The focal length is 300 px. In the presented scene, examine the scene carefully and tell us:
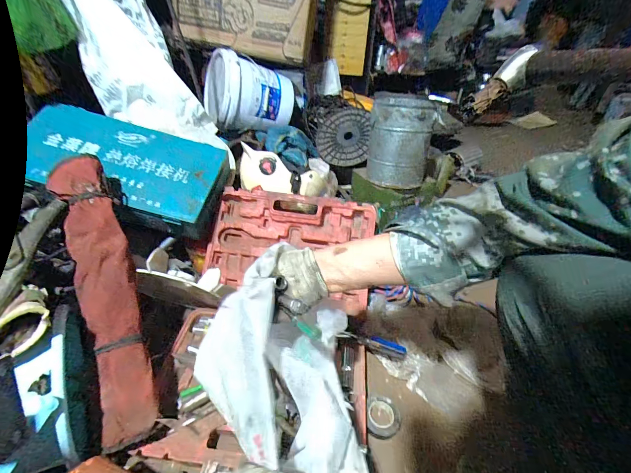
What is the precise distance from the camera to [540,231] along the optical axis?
266mm

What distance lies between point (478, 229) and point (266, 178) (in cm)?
53.7

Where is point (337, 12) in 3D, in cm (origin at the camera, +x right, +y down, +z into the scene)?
(10.1, -103.2, 138.0)

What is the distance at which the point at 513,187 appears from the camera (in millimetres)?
302

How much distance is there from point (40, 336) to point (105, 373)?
110mm

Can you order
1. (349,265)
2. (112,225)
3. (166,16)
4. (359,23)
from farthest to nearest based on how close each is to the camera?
(359,23), (166,16), (112,225), (349,265)

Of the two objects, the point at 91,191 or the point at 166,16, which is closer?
the point at 91,191

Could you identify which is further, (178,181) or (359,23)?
(359,23)

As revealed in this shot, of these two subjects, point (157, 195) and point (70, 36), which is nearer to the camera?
point (157, 195)

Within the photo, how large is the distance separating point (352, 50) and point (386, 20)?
303mm

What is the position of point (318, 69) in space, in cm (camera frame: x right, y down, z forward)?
(1.5, -80.6, 144.5)

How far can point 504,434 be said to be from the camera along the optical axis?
1.686 feet

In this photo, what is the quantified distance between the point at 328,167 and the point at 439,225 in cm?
86.4

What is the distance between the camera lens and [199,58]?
46.25 inches

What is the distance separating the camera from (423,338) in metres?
0.659

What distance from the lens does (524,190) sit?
292mm

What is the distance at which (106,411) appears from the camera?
1.426 ft

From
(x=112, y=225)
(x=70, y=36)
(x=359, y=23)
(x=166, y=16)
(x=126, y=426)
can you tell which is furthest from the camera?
(x=359, y=23)

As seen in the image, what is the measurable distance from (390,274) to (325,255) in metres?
0.086

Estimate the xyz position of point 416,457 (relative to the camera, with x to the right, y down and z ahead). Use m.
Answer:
(0.168, 0.367, 0.497)

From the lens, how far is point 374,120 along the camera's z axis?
0.953 meters

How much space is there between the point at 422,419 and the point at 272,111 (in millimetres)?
1061

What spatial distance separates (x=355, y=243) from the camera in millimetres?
395
